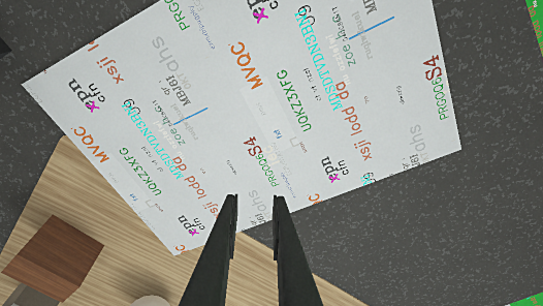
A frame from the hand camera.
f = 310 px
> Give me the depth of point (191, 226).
30.7 centimetres
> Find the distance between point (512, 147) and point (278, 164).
20.2 centimetres
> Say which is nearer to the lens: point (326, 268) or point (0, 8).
point (0, 8)
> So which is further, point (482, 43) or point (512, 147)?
point (512, 147)
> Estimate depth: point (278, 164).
27.4 centimetres
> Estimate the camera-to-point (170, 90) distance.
23.8 centimetres
